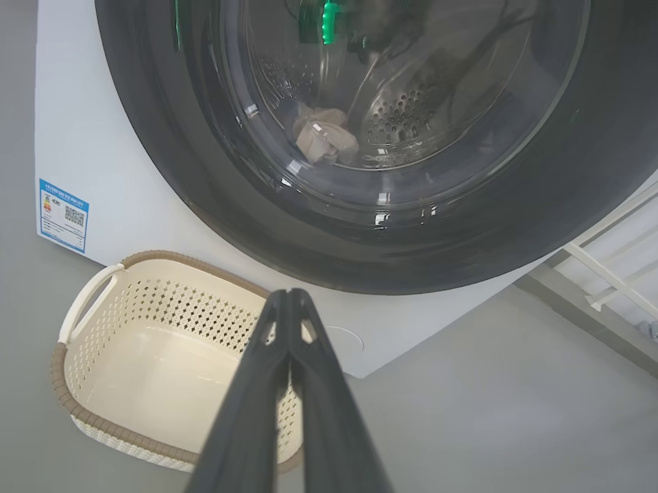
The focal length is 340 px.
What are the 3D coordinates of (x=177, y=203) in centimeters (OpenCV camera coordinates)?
(-18.0, -5.2, 38.5)

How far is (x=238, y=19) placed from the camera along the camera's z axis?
0.916 feet

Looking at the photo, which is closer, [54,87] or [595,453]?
[54,87]

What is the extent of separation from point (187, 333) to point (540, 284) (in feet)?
4.314

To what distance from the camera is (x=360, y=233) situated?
1.200ft

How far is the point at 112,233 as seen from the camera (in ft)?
1.401

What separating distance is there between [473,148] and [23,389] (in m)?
0.556

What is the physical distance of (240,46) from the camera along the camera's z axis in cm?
29.5

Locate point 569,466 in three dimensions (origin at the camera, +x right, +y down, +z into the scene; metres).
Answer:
(0.547, 0.501, 0.791)

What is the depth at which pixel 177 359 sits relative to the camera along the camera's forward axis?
1.582 feet

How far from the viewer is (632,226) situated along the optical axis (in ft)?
4.219

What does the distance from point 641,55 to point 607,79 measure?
0.024m

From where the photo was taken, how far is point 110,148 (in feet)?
1.130

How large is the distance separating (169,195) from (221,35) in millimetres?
185

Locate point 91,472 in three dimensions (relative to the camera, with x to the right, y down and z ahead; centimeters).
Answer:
(-25.8, 24.9, 33.9)

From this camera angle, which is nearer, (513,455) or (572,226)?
(572,226)

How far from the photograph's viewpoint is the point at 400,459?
1.854ft

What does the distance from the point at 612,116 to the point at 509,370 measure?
820 millimetres

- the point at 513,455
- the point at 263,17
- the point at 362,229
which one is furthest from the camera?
the point at 513,455

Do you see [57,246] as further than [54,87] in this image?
Yes

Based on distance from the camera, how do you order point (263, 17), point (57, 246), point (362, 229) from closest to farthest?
point (263, 17) → point (362, 229) → point (57, 246)

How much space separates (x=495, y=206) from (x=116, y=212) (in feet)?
1.424

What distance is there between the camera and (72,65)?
0.289 meters
